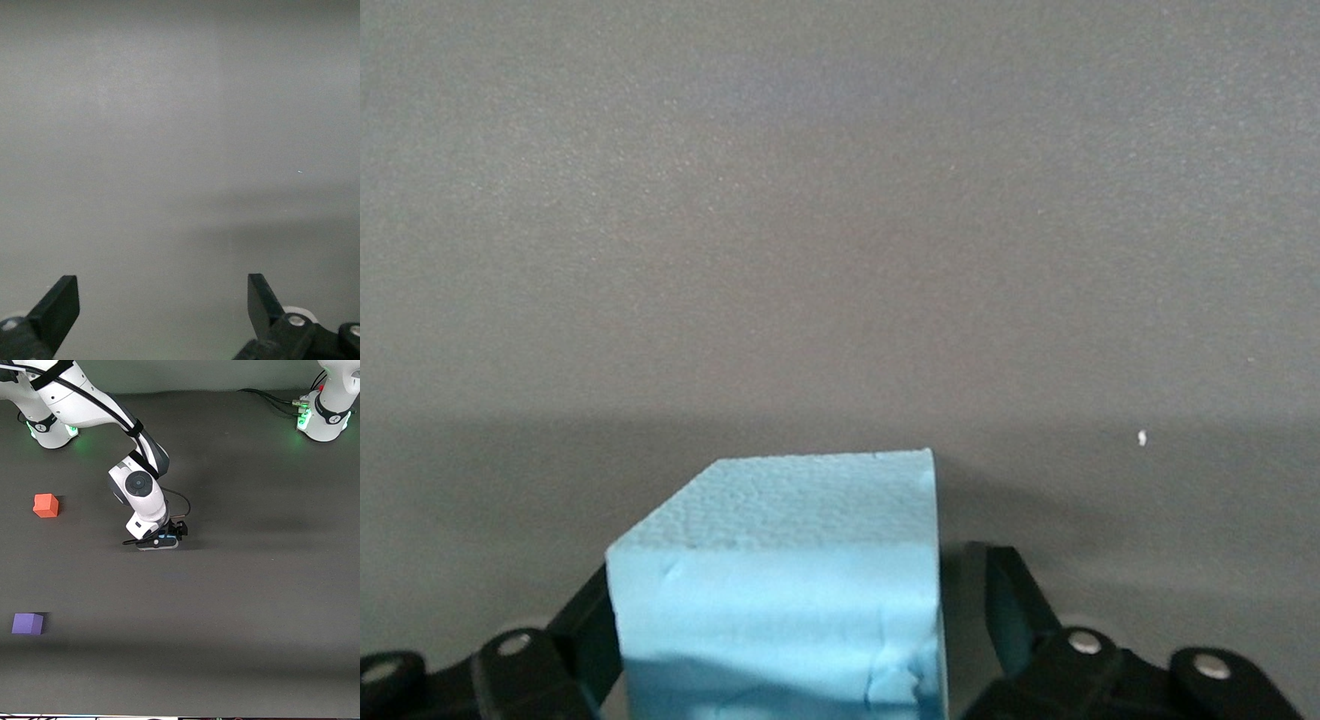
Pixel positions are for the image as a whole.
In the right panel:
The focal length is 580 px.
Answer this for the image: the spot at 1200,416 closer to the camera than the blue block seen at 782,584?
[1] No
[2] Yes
1
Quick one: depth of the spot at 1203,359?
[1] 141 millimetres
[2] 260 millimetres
1
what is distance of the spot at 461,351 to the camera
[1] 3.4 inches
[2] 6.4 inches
2
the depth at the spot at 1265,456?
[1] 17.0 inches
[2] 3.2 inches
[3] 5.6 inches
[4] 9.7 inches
3
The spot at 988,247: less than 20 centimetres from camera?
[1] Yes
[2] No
1
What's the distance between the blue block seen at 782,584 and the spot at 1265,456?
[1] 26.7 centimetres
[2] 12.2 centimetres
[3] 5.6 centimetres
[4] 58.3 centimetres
2
